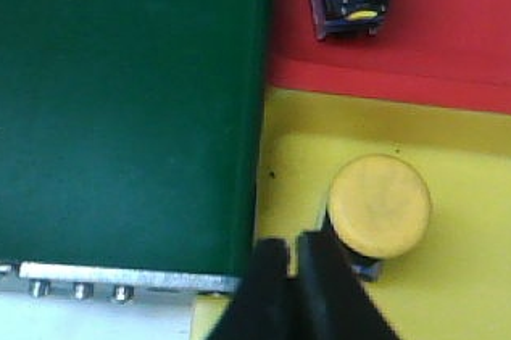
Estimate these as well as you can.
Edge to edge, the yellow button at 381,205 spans 4cm.
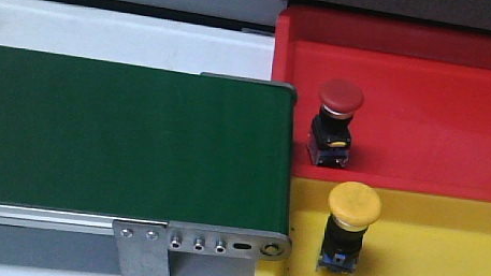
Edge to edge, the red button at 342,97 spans 4cm.
